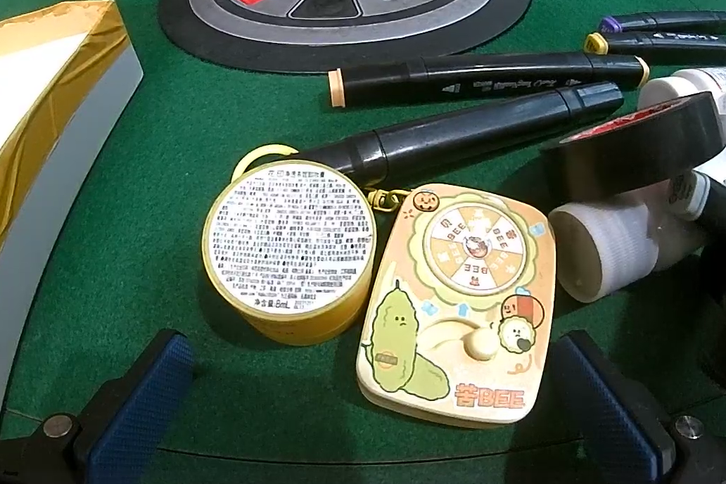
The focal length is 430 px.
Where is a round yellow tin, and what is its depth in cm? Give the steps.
Location: (288, 247)
Endpoints: (237, 311), (356, 185)
Size in the image = √((356 - 237)² + (311 - 185)²) = 173 px
Real size ≈ 3.9 cm
Distance = focal length × real size / size in the image = 430 × 3.9 / 173 = 9.7 cm
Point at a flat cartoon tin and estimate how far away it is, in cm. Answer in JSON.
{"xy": [461, 306], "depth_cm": 9.9}
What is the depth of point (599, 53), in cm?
17.1
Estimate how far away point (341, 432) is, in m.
0.101
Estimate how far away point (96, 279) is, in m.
0.123
